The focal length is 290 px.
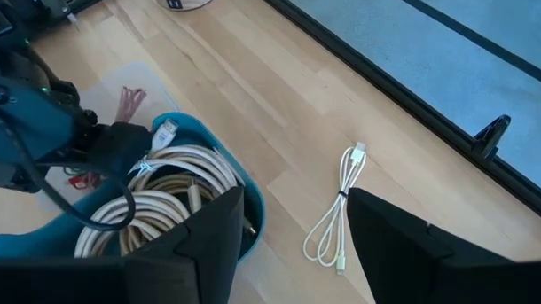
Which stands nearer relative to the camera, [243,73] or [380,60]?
[243,73]

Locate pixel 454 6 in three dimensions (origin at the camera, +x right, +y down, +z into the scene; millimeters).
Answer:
(1063, -839, 1642)

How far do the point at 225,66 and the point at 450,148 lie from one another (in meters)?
0.379

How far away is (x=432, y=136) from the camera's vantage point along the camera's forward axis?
16.66 inches

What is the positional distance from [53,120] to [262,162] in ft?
0.846

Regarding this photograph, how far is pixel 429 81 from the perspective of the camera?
1.442 meters

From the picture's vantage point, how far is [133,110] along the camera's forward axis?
0.473 m

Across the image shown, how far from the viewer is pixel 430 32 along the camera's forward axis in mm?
1576

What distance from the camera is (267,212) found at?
396mm

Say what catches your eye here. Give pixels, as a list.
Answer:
- white USB cable (338, 205)

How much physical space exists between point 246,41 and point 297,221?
0.331m

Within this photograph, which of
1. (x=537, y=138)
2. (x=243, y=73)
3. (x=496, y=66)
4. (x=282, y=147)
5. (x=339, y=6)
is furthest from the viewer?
(x=339, y=6)

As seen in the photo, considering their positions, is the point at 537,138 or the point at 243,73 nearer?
the point at 243,73

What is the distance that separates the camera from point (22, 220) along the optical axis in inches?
16.13

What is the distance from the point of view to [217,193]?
1.071 ft

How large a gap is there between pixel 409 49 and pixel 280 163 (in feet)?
4.756

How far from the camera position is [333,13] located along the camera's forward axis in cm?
168.4

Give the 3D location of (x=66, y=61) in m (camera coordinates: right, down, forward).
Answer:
(-0.377, -0.167, 0.528)
